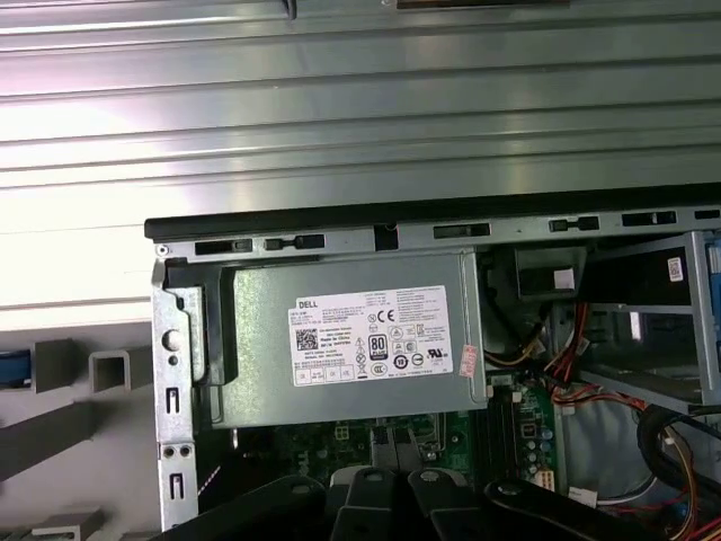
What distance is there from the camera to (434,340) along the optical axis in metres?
0.216

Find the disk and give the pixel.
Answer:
[12,367]

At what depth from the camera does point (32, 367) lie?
1.062 feet

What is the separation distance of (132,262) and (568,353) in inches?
13.86

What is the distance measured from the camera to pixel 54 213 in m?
0.375

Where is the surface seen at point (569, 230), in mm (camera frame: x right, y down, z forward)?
(100, -22, 212)

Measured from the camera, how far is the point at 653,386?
26.2cm

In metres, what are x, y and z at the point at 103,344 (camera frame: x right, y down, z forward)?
(-0.213, 0.056, 0.365)

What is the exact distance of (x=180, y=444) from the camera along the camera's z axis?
19.7 centimetres

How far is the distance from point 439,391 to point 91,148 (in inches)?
14.02

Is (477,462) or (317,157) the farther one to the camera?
(317,157)

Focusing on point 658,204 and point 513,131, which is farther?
point 513,131

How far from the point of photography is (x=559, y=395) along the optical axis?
340 millimetres

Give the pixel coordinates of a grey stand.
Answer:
(56, 363)

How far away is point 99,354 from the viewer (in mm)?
328

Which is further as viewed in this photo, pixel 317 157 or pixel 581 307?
pixel 317 157

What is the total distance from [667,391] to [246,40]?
0.408 metres

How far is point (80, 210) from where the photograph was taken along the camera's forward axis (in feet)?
1.233

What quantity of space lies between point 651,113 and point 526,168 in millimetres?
125
